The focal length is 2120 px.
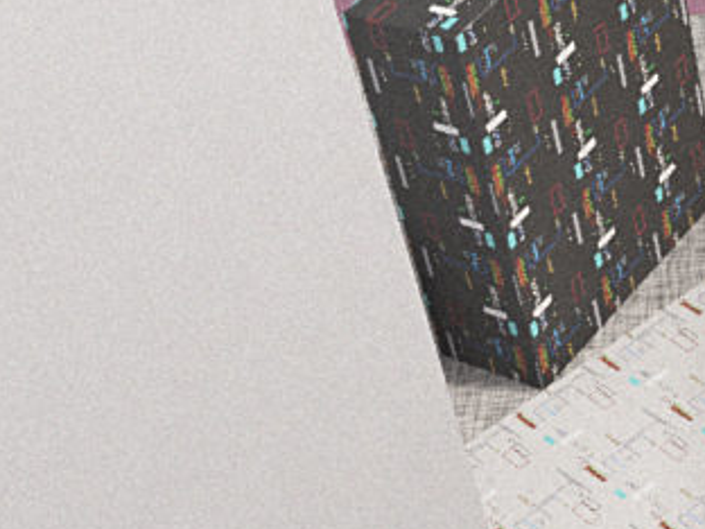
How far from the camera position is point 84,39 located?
23.44 inches

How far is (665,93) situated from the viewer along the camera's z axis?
1.014 m

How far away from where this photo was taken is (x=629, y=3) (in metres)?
0.971

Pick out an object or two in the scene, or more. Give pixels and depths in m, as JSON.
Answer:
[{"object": "box", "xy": [538, 102], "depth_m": 0.936}, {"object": "book", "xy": [690, 466], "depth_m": 0.917}]

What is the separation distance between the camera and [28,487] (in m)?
0.656

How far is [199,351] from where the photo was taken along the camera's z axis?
666 millimetres

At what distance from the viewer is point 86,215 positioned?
62.2 centimetres

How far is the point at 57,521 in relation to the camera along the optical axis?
2.191 ft
